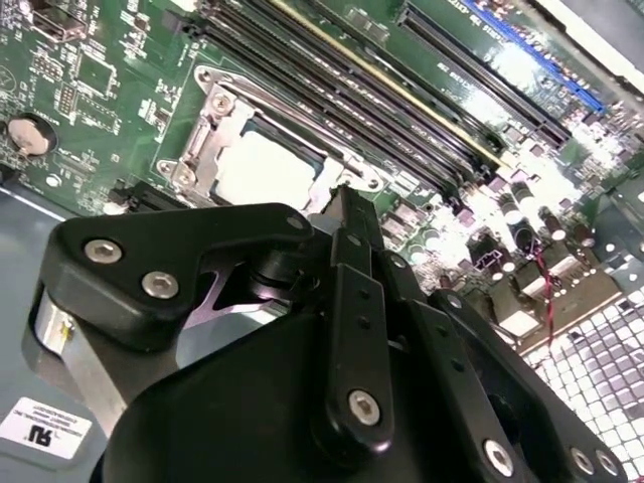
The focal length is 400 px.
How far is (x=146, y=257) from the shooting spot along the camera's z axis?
3.07 inches

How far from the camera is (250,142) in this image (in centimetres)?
19.0

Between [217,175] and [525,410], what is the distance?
6.54 inches

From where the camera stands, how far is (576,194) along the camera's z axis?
0.196m

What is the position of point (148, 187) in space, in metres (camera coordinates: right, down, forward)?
(-0.095, -0.028, 0.219)

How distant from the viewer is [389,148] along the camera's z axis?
19.0cm

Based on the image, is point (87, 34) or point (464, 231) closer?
point (87, 34)

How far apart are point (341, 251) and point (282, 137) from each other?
97 mm

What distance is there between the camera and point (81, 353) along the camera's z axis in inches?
2.85

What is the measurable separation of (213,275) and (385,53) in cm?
12.3

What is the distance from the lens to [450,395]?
75mm

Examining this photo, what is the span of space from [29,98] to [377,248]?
0.193 metres

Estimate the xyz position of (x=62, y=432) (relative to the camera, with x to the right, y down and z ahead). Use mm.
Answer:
(-109, 82, 166)

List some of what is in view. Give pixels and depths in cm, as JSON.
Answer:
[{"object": "cpu", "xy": [266, 167], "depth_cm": 19.7}]

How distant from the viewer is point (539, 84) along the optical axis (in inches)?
6.62

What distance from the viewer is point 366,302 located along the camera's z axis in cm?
9.2

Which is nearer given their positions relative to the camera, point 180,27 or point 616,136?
point 180,27

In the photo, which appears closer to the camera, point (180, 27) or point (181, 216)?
point (181, 216)
